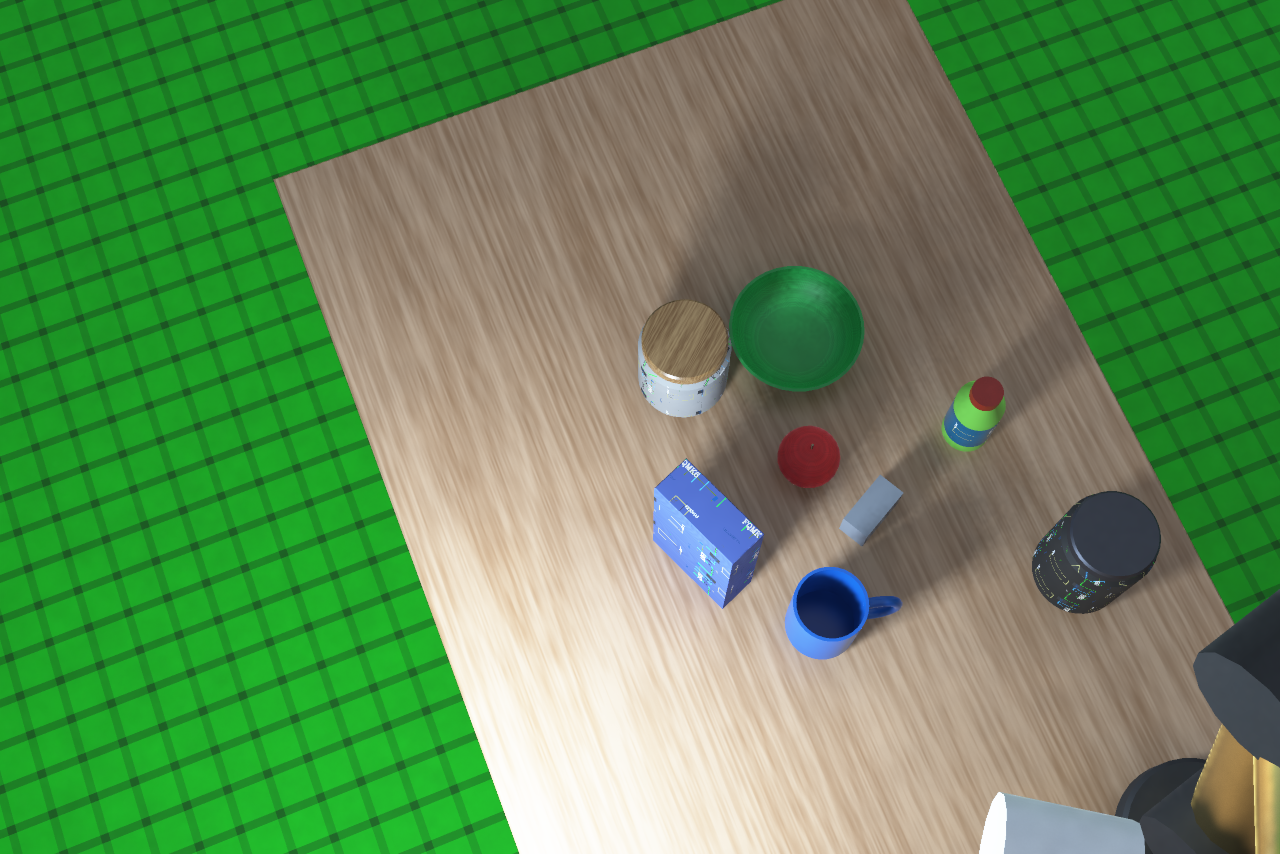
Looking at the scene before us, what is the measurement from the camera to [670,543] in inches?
59.51

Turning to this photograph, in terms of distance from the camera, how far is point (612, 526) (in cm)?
157.1

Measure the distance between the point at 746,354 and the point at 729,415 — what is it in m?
0.064

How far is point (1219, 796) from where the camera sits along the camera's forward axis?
123.4 centimetres

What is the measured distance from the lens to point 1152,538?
4.664 ft

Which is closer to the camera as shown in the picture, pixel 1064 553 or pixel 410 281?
pixel 1064 553

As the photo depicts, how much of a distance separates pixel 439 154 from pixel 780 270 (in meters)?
0.386

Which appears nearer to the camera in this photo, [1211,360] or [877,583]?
[877,583]

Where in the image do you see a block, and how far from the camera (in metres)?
[871,510], 1.537 metres

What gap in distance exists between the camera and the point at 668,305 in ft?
5.025

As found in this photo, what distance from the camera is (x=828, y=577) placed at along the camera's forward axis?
4.901 feet

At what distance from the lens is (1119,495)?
1434 millimetres

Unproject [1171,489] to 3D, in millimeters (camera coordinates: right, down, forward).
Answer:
(780, 92, 2353)

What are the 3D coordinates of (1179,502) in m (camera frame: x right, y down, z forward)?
(0.789, 0.110, 2.347)

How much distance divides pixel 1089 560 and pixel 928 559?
0.186 metres

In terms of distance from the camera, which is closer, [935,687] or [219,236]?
[935,687]

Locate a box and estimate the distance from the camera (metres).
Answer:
(705, 533), 1.380 metres

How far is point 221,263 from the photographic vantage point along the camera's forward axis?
247.1 centimetres

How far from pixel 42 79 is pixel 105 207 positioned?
10.21 inches
